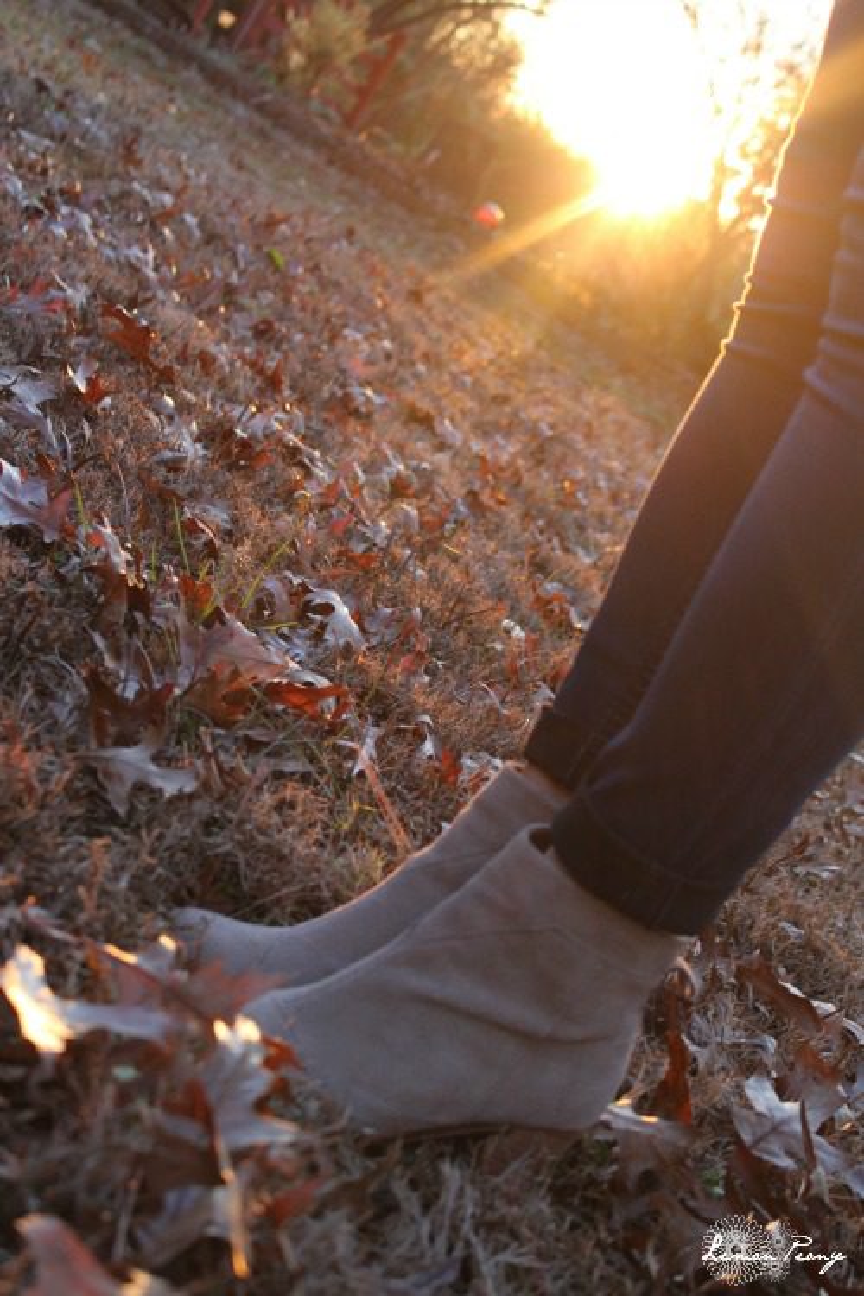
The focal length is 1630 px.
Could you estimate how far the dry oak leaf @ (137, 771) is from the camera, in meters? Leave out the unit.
1.056
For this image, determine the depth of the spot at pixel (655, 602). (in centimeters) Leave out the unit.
103.1
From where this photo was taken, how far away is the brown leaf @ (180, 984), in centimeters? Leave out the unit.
84.7
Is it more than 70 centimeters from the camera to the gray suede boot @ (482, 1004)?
yes
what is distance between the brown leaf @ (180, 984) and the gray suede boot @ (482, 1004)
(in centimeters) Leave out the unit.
18.1
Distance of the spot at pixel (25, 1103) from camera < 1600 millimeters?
yes
